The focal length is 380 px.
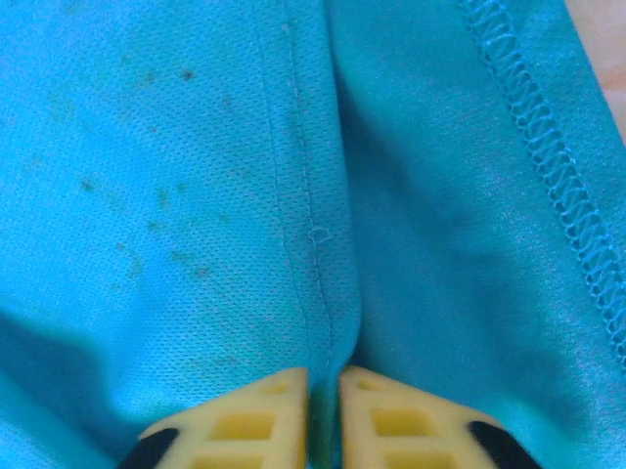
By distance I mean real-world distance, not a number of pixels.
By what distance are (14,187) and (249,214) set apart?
66mm

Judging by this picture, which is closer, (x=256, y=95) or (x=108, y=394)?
(x=256, y=95)

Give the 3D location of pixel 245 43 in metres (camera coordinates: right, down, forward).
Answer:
(-0.016, -0.044, 0.087)

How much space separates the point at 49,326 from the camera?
11.1cm

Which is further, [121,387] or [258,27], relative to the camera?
[121,387]

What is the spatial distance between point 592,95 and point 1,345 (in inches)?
6.54

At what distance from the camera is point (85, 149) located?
9.7 centimetres

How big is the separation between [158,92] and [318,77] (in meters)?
0.039

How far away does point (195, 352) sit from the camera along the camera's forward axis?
9.9cm

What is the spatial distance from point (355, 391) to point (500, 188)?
2.16 inches

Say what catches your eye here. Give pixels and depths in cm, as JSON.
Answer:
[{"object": "teal t-shirt", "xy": [196, 195], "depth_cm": 9.4}]

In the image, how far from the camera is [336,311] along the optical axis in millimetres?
91

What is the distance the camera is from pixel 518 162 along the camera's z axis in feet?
0.277

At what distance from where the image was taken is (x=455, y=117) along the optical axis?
0.085 m

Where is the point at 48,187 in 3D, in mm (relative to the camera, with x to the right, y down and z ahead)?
(-71, -13, 100)

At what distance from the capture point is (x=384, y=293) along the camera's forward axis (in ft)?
0.314

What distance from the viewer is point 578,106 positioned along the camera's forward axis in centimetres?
7.9
